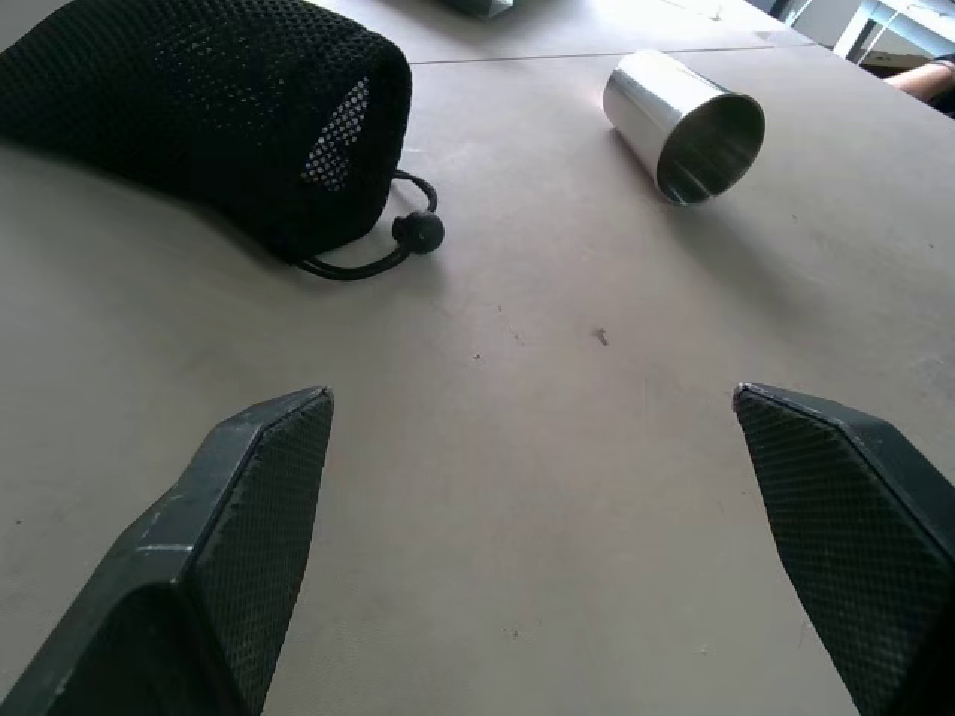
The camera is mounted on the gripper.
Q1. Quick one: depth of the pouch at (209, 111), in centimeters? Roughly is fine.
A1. 18 cm

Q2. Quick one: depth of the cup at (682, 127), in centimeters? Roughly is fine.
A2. 27 cm

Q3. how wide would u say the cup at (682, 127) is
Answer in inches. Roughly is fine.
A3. 2 in

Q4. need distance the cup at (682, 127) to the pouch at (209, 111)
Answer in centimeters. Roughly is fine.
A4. 20 cm

